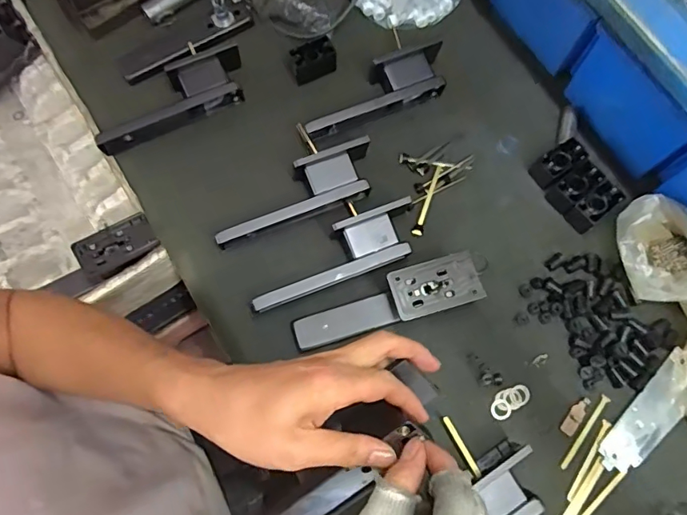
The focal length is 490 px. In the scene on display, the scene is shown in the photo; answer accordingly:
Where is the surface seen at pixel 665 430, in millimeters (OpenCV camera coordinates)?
(309, 166, 474)

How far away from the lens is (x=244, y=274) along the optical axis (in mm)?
528

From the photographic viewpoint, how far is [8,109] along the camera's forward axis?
0.699m

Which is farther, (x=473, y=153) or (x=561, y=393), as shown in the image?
(x=473, y=153)

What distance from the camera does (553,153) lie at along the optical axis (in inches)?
21.00

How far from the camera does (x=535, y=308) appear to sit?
0.509m

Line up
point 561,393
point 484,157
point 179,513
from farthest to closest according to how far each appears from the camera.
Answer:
point 484,157 > point 561,393 > point 179,513

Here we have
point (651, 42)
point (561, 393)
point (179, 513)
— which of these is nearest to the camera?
point (651, 42)

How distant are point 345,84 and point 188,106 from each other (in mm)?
183

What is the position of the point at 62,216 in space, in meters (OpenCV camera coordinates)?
(-0.356, -0.052, 0.628)

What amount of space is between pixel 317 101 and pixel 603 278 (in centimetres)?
37.0

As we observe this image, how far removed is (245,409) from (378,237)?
0.762 ft

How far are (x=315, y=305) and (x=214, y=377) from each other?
0.177 m

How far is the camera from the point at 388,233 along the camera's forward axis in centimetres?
49.5

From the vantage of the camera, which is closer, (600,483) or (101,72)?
(600,483)

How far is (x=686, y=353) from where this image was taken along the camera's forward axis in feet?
1.584

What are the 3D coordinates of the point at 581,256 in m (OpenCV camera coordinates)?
(0.250, -0.001, 0.519)

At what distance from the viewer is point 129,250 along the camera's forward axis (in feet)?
1.845

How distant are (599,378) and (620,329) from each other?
5.4cm

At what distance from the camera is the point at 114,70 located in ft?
1.905

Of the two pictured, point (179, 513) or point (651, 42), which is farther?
point (179, 513)

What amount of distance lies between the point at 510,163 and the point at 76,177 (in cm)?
53.7

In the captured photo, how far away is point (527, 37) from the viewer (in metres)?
0.606
